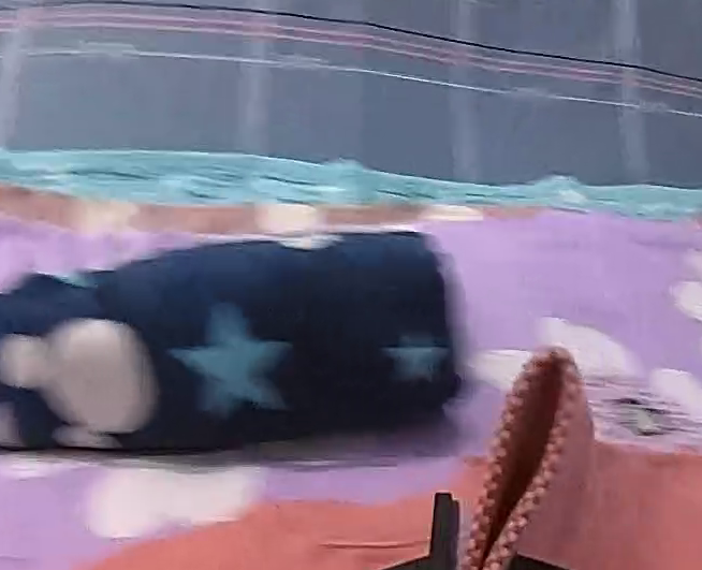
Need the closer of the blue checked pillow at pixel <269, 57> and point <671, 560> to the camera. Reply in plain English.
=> It's point <671, 560>.
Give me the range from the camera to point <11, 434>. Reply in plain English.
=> The camera is 13.5 inches from point <11, 434>.
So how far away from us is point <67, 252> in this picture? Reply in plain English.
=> Its depth is about 20.9 inches.
